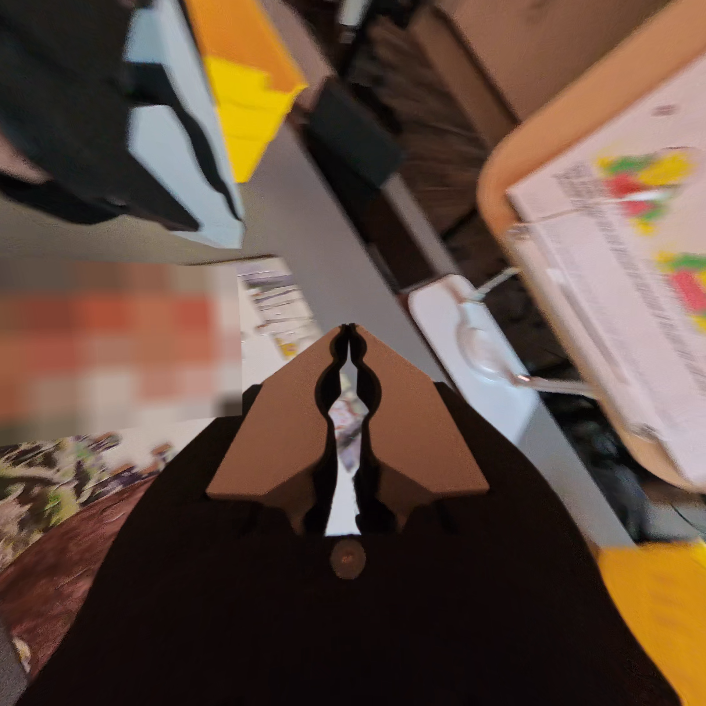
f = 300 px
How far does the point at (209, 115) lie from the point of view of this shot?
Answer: 12.4 centimeters
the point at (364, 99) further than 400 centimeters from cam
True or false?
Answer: false
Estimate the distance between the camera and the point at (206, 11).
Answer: 25.0 centimeters
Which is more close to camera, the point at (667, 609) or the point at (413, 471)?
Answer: the point at (413, 471)
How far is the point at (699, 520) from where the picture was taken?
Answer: 232.4 centimeters
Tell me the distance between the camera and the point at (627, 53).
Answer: 21.3 centimeters
